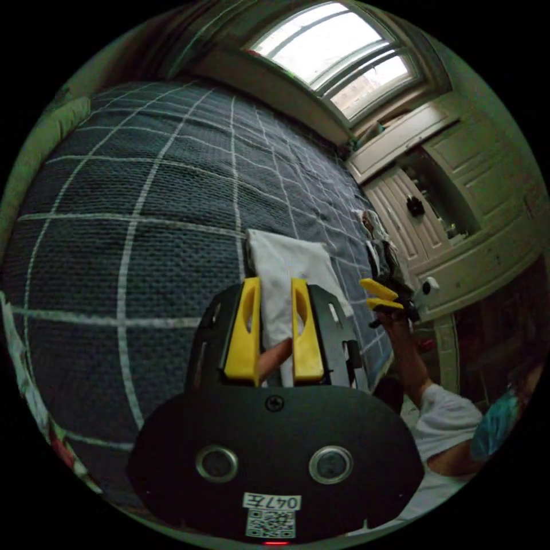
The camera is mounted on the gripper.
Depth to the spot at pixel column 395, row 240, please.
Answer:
About 122.2 cm
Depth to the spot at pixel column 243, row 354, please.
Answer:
About 6.8 cm
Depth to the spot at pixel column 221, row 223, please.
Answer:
About 28.3 cm
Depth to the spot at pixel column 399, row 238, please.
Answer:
About 119.3 cm
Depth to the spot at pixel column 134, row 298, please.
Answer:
About 15.9 cm
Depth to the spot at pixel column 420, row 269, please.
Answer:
About 105.7 cm
